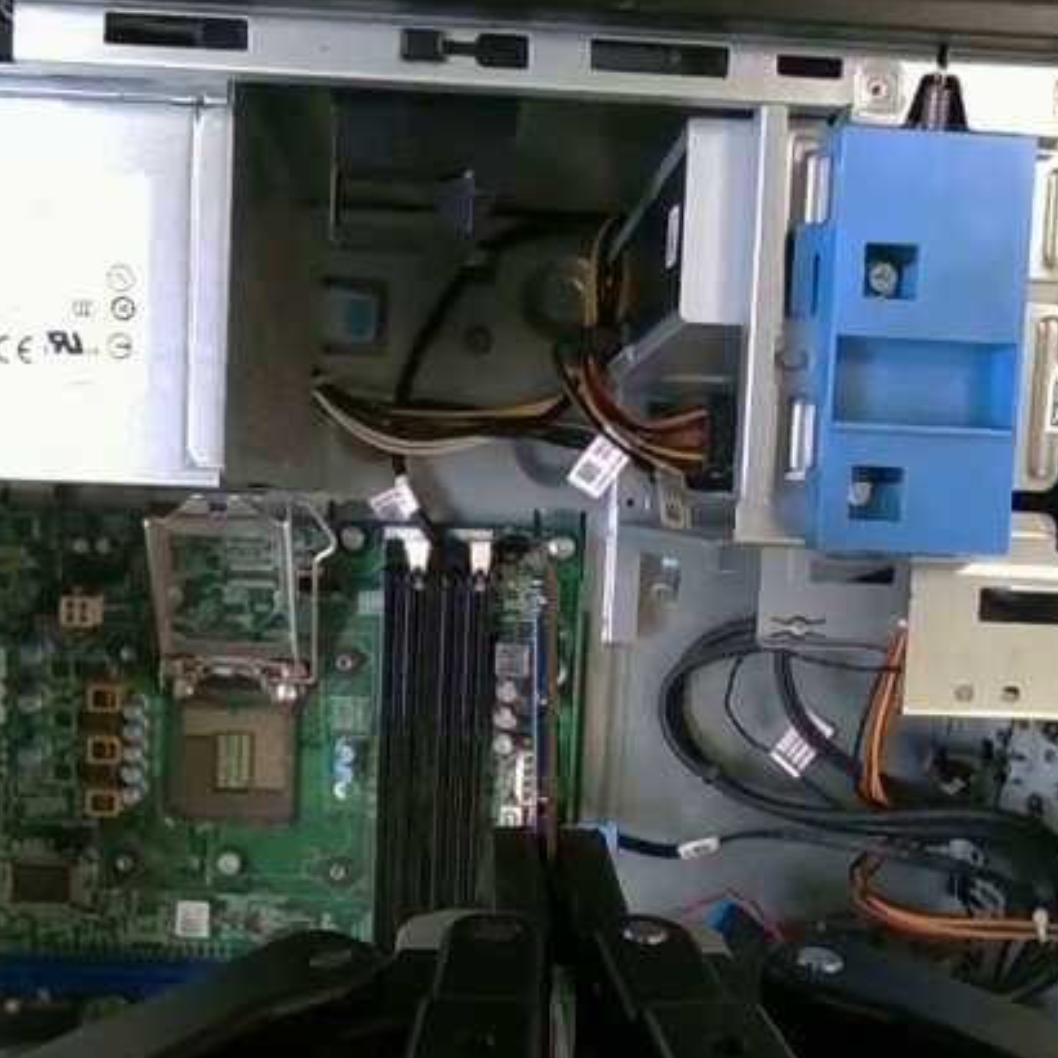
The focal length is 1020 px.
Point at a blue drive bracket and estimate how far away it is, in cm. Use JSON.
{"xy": [907, 279], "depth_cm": 19.9}
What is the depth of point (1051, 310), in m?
0.208
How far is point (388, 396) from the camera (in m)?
0.356
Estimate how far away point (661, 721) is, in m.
0.368
